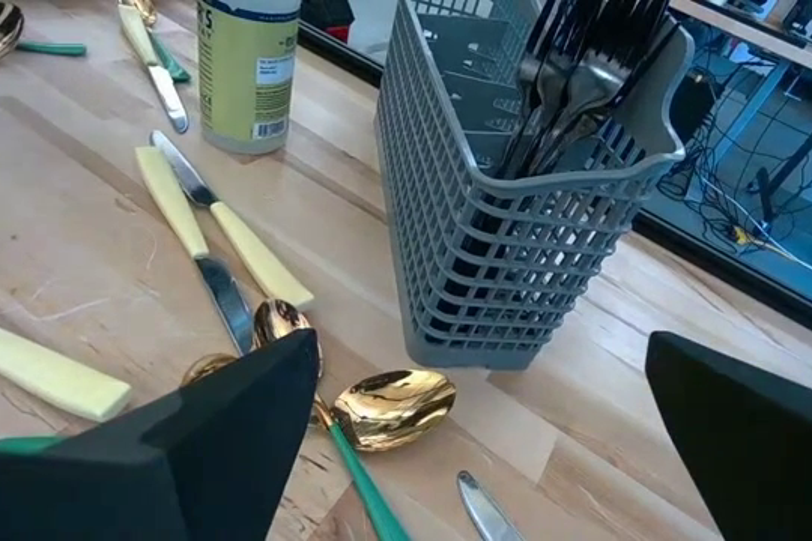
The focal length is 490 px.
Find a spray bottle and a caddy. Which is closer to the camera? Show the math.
Spray bottle: pixel (251, 68), depth ~ 34.7 cm
Caddy: pixel (512, 197), depth ~ 21.3 cm
Compare the depths: 21.3 < 34.7
Answer: caddy
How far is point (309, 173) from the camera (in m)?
0.402
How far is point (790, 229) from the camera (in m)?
2.309
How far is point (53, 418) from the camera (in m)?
0.214
